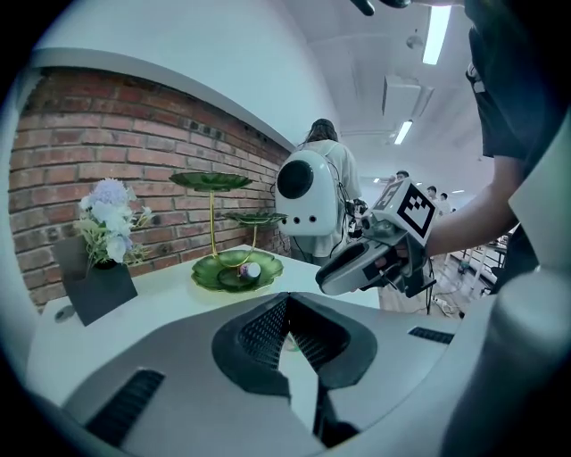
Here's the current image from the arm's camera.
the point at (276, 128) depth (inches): 28.3
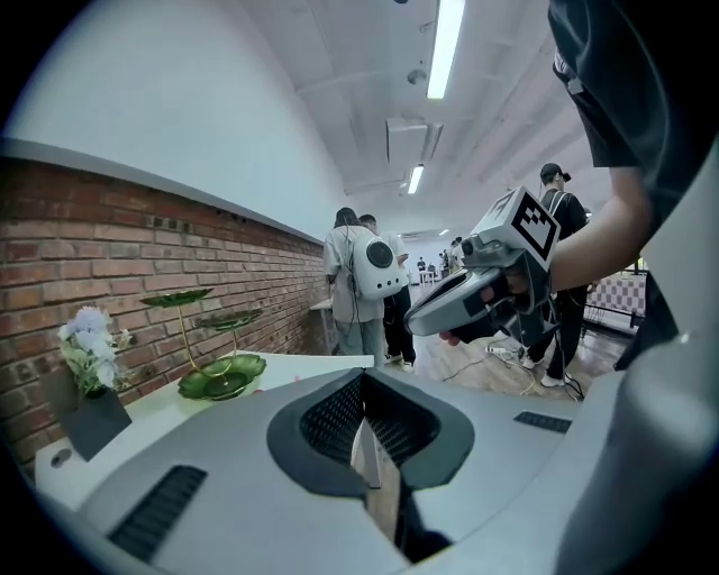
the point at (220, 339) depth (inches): 25.7
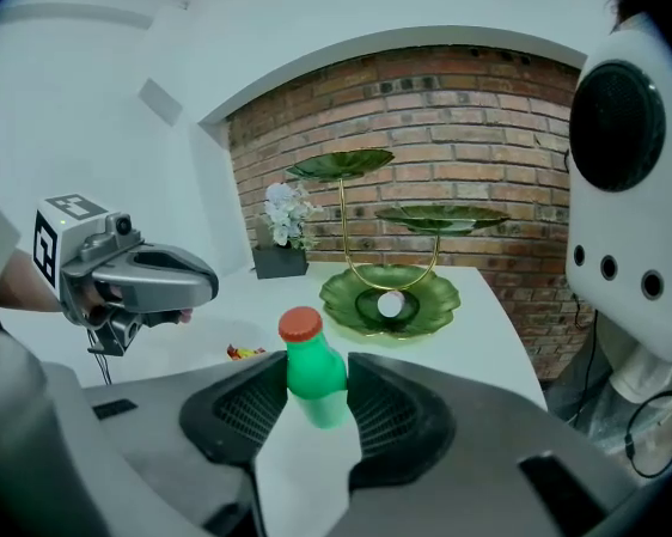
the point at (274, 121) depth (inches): 22.5
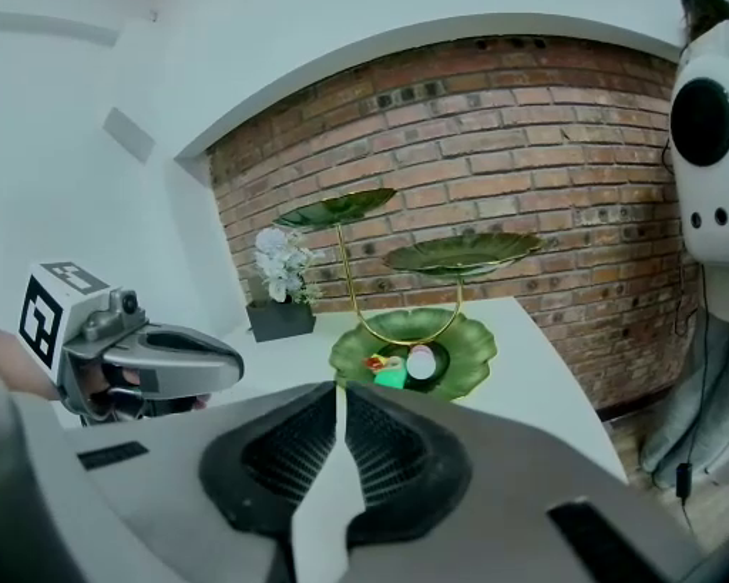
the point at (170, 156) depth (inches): 20.3
